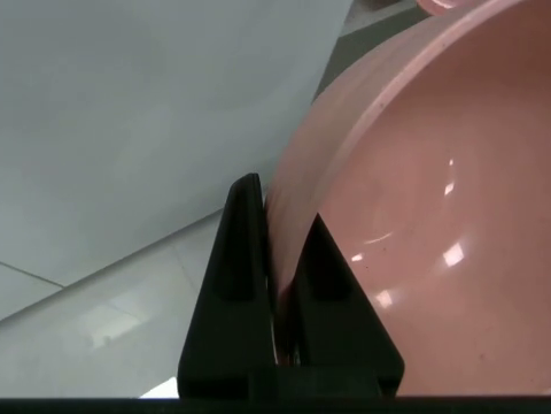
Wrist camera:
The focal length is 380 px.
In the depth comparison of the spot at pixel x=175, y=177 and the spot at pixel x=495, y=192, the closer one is the spot at pixel x=495, y=192.
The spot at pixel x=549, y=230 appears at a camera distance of 168 mm.
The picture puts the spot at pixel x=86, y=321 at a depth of 593 mm.
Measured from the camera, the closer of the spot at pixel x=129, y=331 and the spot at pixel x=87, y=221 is the spot at pixel x=87, y=221.
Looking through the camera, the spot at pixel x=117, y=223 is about 383 mm away.
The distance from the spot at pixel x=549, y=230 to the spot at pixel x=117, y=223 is 356 mm.
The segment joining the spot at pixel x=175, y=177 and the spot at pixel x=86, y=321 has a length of 378 mm.
